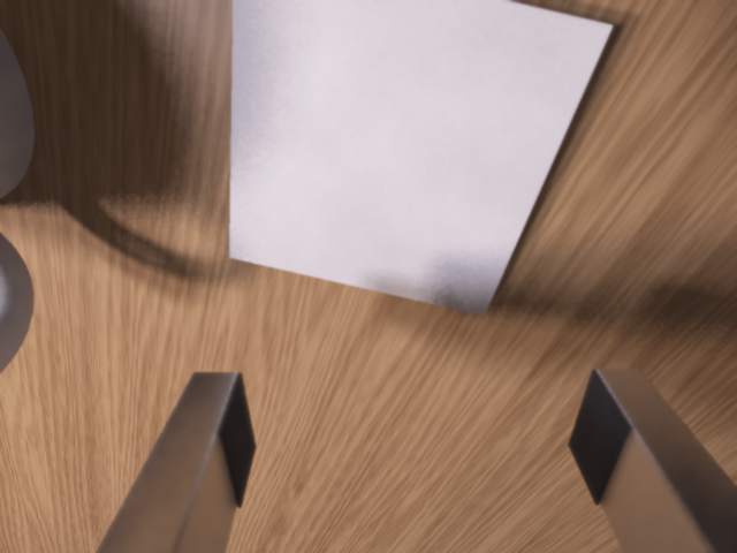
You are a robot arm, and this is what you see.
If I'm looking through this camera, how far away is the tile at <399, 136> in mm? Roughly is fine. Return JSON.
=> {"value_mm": 111}
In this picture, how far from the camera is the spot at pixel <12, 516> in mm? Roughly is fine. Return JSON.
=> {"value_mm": 280}
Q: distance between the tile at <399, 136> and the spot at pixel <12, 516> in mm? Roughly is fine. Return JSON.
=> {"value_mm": 335}
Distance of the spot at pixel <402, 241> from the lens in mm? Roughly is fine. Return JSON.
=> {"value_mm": 128}
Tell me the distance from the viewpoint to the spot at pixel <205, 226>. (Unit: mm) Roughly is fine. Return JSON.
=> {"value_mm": 142}
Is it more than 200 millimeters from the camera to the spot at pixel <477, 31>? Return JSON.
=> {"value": false}
